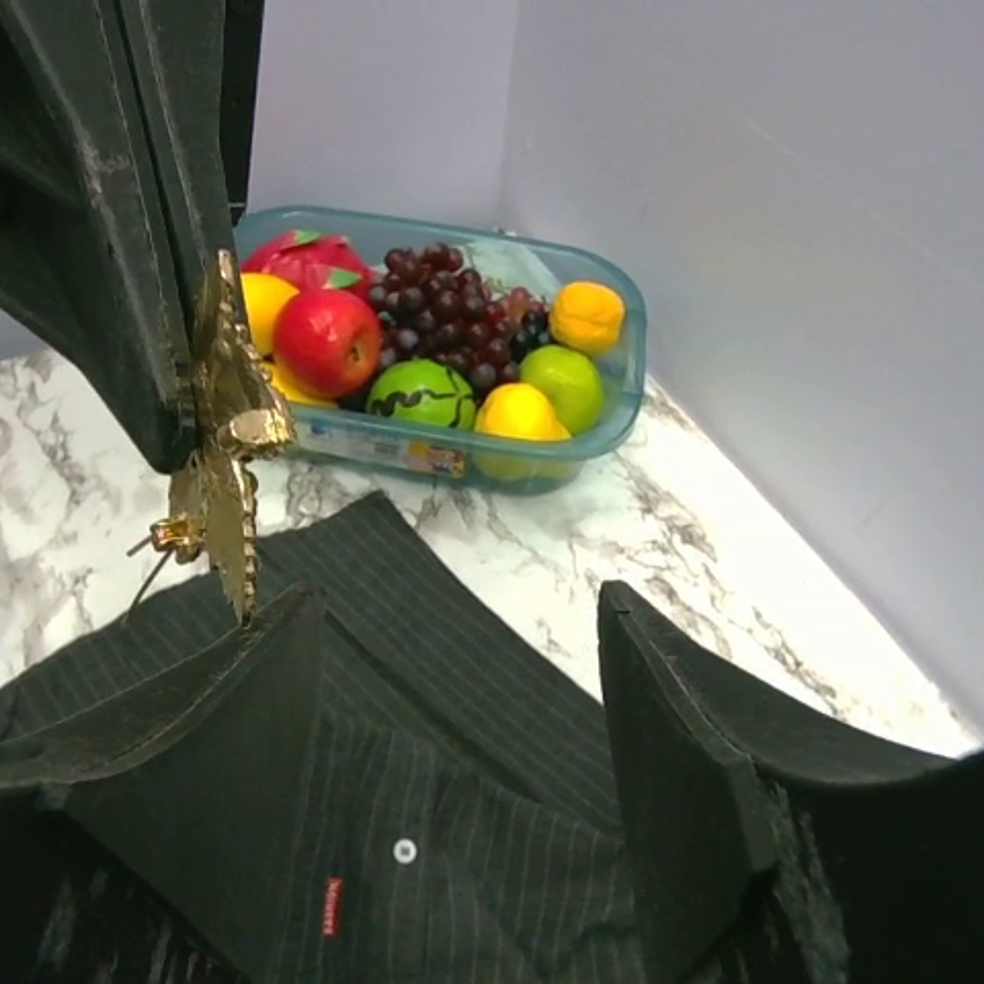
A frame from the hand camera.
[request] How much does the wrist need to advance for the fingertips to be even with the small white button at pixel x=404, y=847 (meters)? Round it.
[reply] Roughly 0.05 m.
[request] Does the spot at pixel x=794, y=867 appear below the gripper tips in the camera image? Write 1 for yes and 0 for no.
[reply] 1.
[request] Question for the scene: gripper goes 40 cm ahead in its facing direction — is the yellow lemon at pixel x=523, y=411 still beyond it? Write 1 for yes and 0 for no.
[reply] 0
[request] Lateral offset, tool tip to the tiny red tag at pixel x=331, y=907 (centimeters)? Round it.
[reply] I'd say 7 cm left.
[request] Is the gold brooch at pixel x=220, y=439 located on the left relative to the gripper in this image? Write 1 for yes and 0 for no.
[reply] 1
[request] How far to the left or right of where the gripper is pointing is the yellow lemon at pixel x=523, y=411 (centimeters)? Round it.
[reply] Best guess: 3 cm right.
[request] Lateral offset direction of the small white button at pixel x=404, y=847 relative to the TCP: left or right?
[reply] Easy: left.
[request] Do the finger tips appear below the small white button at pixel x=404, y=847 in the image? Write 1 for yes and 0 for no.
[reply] 0.
